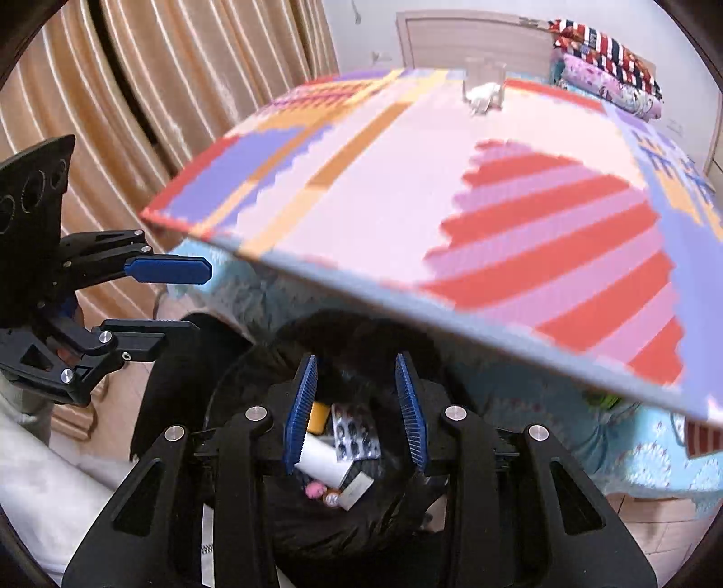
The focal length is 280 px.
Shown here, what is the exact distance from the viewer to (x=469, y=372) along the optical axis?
1.182 ft

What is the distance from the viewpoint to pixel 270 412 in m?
0.075

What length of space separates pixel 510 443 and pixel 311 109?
0.455 metres

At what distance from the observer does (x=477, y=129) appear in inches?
8.85

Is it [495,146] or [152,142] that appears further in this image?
[152,142]

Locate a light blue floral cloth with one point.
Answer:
(633, 457)

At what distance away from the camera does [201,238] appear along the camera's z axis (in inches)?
8.60

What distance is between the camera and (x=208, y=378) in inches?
13.57

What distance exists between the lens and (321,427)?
1.159ft

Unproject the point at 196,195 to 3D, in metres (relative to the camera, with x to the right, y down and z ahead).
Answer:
(-0.202, -0.122, 0.281)

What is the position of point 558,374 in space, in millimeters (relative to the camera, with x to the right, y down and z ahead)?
(92, 37, 102)

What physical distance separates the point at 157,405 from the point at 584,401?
2.033ft

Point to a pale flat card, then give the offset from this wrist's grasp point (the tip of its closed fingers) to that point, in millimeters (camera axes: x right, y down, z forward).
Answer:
(356, 490), offset (-7, 230, 184)

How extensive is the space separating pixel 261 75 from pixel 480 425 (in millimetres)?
1881

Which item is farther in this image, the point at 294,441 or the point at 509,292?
the point at 509,292

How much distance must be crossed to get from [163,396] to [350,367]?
0.299 m

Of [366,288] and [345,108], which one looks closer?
[366,288]

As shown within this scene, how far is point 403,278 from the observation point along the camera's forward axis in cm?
14.6

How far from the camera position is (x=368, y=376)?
0.728 ft
